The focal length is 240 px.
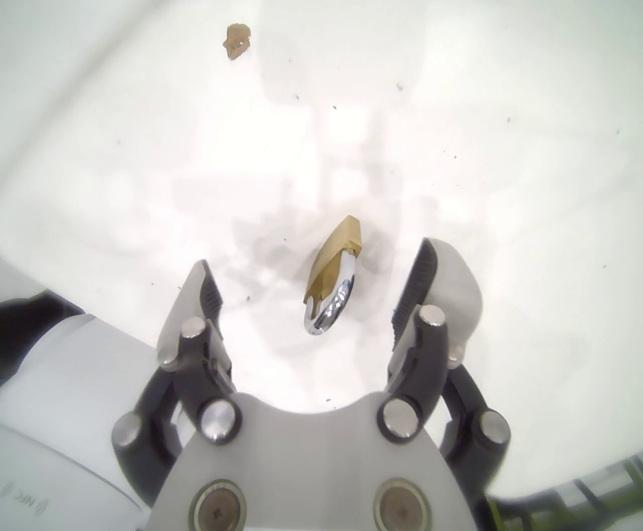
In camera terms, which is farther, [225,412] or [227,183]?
[227,183]

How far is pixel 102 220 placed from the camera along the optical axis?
6.13 inches

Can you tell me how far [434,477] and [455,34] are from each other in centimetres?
14.8

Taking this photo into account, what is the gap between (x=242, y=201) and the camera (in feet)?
0.46

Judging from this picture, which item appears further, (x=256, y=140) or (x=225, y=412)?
(x=256, y=140)

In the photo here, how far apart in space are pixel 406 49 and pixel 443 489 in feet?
0.47

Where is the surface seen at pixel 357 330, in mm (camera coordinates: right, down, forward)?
(31, 54, 178)

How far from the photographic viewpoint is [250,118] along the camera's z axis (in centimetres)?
11.6

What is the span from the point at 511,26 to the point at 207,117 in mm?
139

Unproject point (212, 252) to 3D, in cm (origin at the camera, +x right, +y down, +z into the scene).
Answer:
(-6.8, -0.3, 15.9)

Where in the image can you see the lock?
(334, 272)

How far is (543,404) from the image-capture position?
0.20 m

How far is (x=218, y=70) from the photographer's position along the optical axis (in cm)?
10.8

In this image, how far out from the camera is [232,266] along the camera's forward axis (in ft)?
0.53

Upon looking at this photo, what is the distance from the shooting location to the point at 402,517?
0.142 feet

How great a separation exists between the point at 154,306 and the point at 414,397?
20.2 cm

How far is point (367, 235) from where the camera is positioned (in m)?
0.14

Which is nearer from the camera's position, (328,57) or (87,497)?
(328,57)
